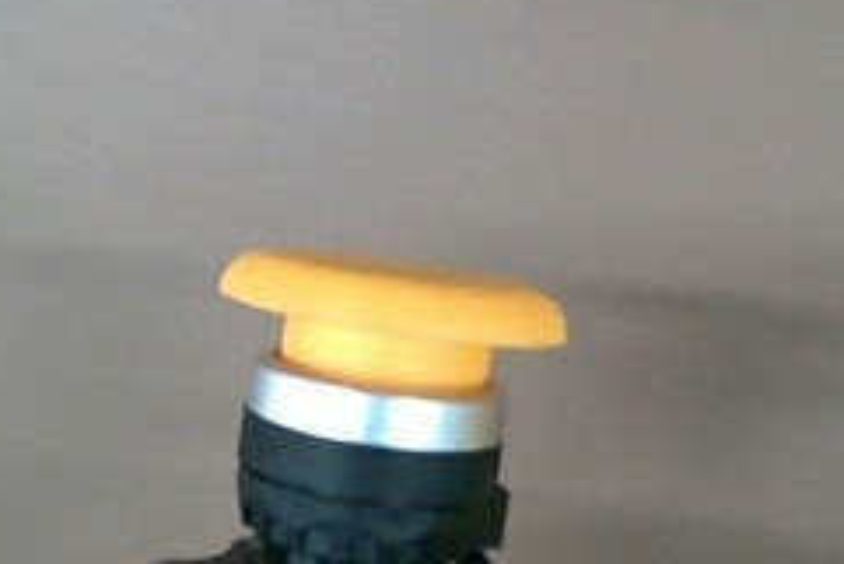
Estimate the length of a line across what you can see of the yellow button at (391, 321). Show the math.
Real size: about 1.4 cm
Endpoints: (383, 391), (399, 263)
Size in pixels = sqrt((399 - 383)^2 + (391 - 263)^2) = 129 px
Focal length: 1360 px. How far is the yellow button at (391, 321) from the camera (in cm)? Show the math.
Depth = focal length * real size / size in pixels = 1360 * 1.4 / 129 = 14.8 cm
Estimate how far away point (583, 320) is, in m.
0.250
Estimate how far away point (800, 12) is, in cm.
24.2
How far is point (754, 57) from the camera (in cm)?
24.3
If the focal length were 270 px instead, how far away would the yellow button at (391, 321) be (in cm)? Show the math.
Depth = focal length * real size / size in pixels = 270 * 1.4 / 129 = 2.9 cm
